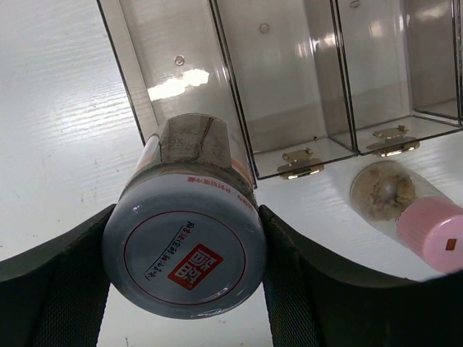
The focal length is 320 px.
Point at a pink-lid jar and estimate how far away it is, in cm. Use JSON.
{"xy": [392, 198], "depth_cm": 27.6}
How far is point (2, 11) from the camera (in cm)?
28.3
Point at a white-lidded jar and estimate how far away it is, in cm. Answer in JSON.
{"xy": [185, 241], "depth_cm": 11.1}
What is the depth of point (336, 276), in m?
0.07
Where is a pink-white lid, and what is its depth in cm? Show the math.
Pixel: (431, 223)
Edges: (430, 197), (430, 266)
Apparent span = 266 - 197 = 69 px
Physical span: about 5.1 cm
Distance from the camera = focal length * physical span / apparent span = 320 * 5.1 / 69 = 23.7 cm
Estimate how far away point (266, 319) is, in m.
0.37
